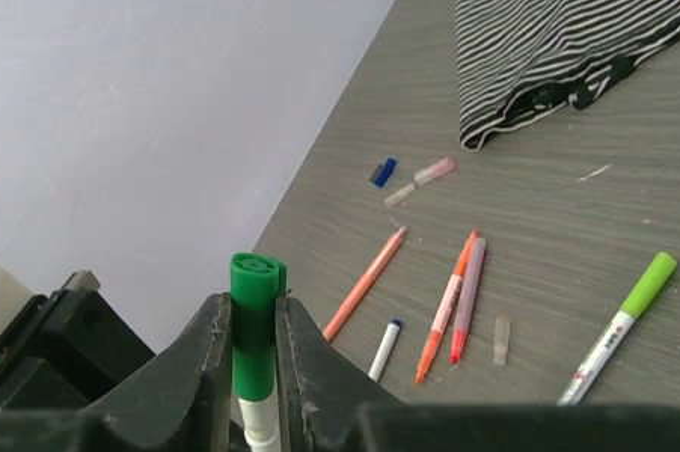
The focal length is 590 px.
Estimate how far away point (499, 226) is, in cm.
47.6
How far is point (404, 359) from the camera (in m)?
0.490
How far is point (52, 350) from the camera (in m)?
0.203
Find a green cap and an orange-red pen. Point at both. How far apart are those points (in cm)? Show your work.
Green cap: pixel (664, 264), depth ≈ 34.5 cm
Orange-red pen: pixel (450, 300), depth ≈ 47.2 cm
Difference across the image ≈ 9.3 cm
Depth difference = 47.2 − 34.5 = 12.7 cm
Total distance = √(difference across the image² + depth difference²) = √(9.3² + 12.7²) = 15.7 cm
